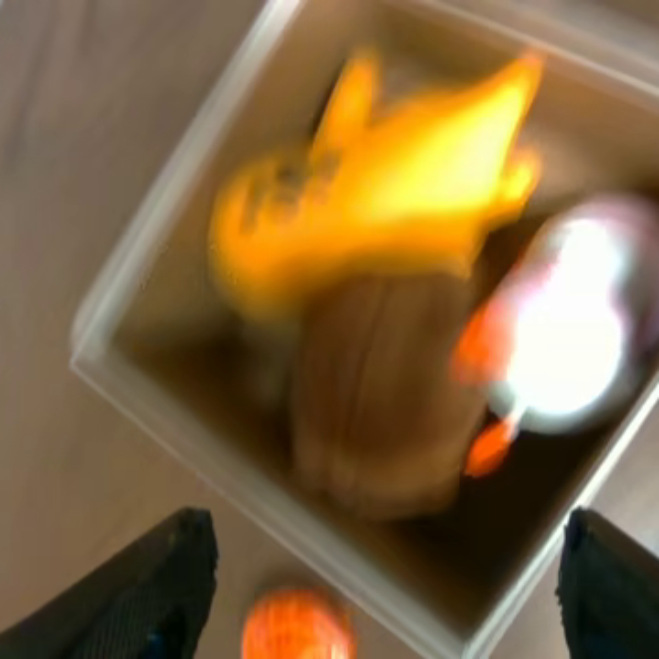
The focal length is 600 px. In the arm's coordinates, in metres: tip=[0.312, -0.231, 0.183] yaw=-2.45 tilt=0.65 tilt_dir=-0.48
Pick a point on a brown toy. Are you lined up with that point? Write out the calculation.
Brown toy: pixel (385, 414)
Where the gripper would land if it went straight down: (468, 471)
Error right in the picture ≈ -0.028 m
Error up in the picture ≈ 0.019 m
Picture right, in the arm's axes = (cos(yaw), sin(yaw)) = (cos(-2.45), sin(-2.45)) = (-0.770, -0.638)
Picture up, in the arm's axes = (-sin(yaw), cos(yaw)) = (0.638, -0.770)
Move = error right × picture right + error up × picture up = -0.028 × (-0.770, -0.638) + 0.019 × (0.638, -0.770) = (0.034, 0.003) m
Goal = tip + move = (0.312, -0.231) + (0.034, 0.003) = (0.346, -0.228) m
Length of the move = √(0.034² + 0.003²) = 0.034 m
Lined up (within 0.02 m)? 0.034 ≥ 0.02, so no
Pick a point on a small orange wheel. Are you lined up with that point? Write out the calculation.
Small orange wheel: pixel (295, 628)
Where the gripper would land if it went straight down: (468, 471)
Error right in the picture ≈ -0.086 m
Error up in the picture ≈ -0.079 m
Picture right, in the arm's axes = (cos(yaw), sin(yaw)) = (cos(-2.45), sin(-2.45)) = (-0.770, -0.638)
Picture up, in the arm's axes = (-sin(yaw), cos(yaw)) = (0.638, -0.770)
Move = error right × picture right + error up × picture up = -0.086 × (-0.770, -0.638) + (-0.079) × (0.638, -0.770) = (0.016, 0.116) m
Goal = tip + move = (0.312, -0.231) + (0.016, 0.116) = (0.328, -0.115) m
Length of the move = √(0.016² + 0.116²) = 0.117 m
Lined up (within 0.02 m)? 0.117 ≥ 0.02, so no
